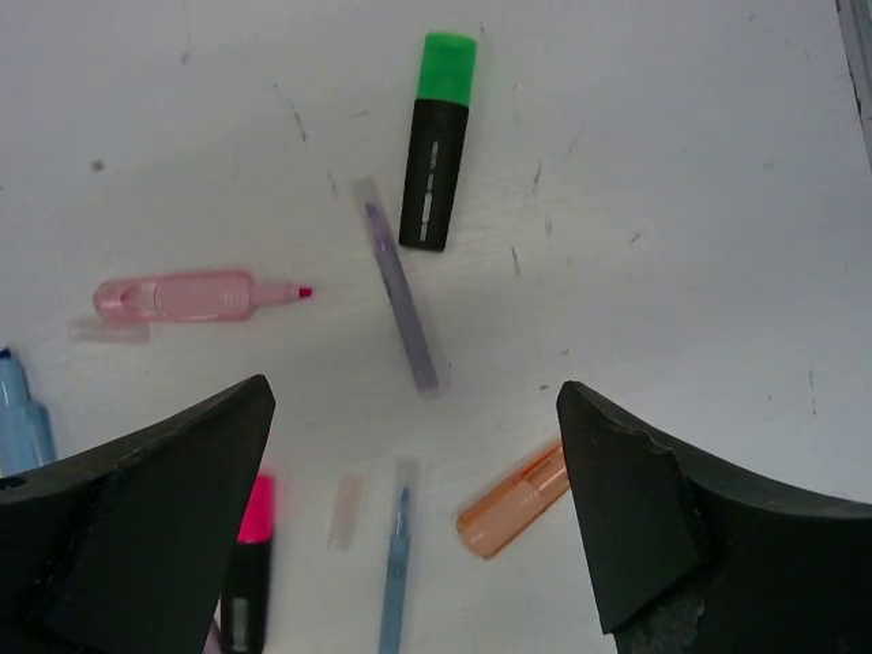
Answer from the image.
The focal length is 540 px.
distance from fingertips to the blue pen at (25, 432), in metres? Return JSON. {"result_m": 0.260}
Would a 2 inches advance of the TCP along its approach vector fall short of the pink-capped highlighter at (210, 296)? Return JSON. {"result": true}
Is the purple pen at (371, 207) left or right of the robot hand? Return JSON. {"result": "left"}
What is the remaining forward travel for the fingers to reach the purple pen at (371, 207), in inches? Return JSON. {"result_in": 5.8}
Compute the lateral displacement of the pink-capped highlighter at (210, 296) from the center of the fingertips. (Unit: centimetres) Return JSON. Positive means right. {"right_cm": -11.4}
